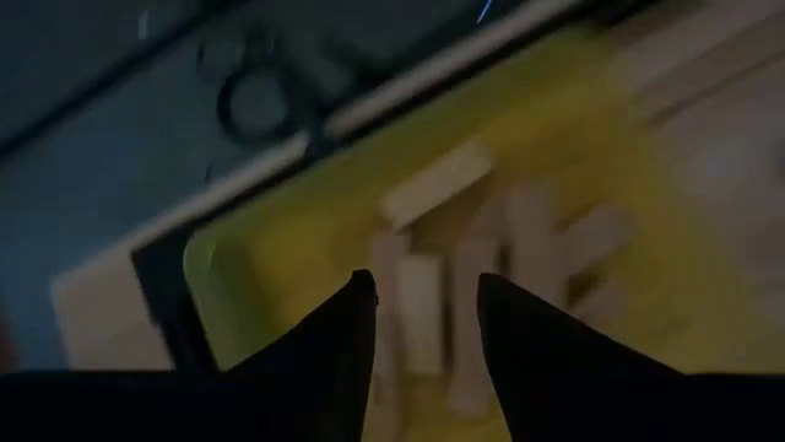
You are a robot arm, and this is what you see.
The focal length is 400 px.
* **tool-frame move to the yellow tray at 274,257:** left 9.9 cm, then down 6.6 cm, then forward 16.7 cm
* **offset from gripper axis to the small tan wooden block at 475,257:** right 3.5 cm, then down 4.0 cm
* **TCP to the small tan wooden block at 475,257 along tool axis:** 11.2 cm
